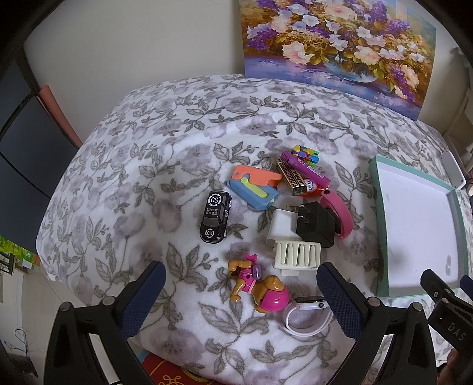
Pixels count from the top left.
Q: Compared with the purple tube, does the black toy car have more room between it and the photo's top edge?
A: yes
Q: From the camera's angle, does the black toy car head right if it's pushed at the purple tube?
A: yes
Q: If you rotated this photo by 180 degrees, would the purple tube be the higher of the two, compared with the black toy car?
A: no
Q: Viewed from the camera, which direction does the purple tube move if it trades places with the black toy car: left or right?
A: left
